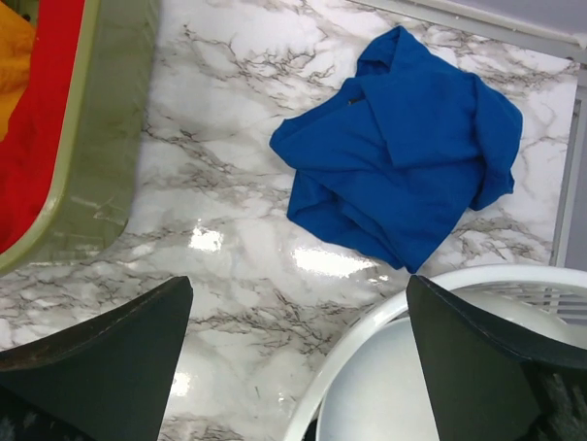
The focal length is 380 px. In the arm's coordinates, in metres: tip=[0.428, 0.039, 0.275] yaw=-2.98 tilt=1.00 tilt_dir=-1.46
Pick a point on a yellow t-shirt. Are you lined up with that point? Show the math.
Yellow t-shirt: at (22, 34)
Spot straight below the gripper: (290, 283)
Offset right in the picture ≈ -0.238 m
Offset up in the picture ≈ 0.224 m
Picture right, in the arm's axes = (cos(yaw), sin(yaw)) = (cos(-2.98), sin(-2.98)) = (-0.987, -0.161)
Picture up, in the arm's axes = (-sin(yaw), cos(yaw)) = (0.161, -0.987)
Move = offset right · picture right + offset up · picture up = -0.238 · (-0.987, -0.161) + 0.224 · (0.161, -0.987) = (0.271, -0.183) m
Target = tip + move = (0.428, 0.039) + (0.271, -0.183) = (0.699, -0.144) m
Distance to move = √(0.271² + (-0.183)²) = 0.327 m
Lined up (within 0.02 m)? 0.327 ≥ 0.02, so no
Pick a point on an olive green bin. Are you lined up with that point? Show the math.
Olive green bin: at (81, 220)
Spot straight below the gripper: (290, 283)
Offset right in the picture ≈ -0.164 m
Offset up in the picture ≈ 0.051 m
Picture right, in the arm's axes = (cos(yaw), sin(yaw)) = (cos(-2.98), sin(-2.98)) = (-0.987, -0.161)
Picture up, in the arm's axes = (-sin(yaw), cos(yaw)) = (0.161, -0.987)
Move = offset right · picture right + offset up · picture up = -0.164 · (-0.987, -0.161) + 0.051 · (0.161, -0.987) = (0.170, -0.024) m
Target = tip + move = (0.428, 0.039) + (0.170, -0.024) = (0.598, 0.015) m
Distance to move = √(0.170² + (-0.024)²) = 0.172 m
Lined up (within 0.02 m)? 0.172 ≥ 0.02, so no
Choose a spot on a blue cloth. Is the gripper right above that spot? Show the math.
Blue cloth: at (412, 146)
Spot straight below the gripper: (290, 283)
Offset right in the picture ≈ 0.113 m
Offset up in the picture ≈ 0.125 m
Picture right, in the arm's axes = (cos(yaw), sin(yaw)) = (cos(-2.98), sin(-2.98)) = (-0.987, -0.161)
Picture up, in the arm's axes = (-sin(yaw), cos(yaw)) = (0.161, -0.987)
Move = offset right · picture right + offset up · picture up = 0.113 · (-0.987, -0.161) + 0.125 · (0.161, -0.987) = (-0.091, -0.142) m
Target = tip + move = (0.428, 0.039) + (-0.091, -0.142) = (0.337, -0.103) m
Distance to move = √((-0.091)² + (-0.142)²) = 0.169 m
Lined up (within 0.02 m)? 0.169 ≥ 0.02, so no
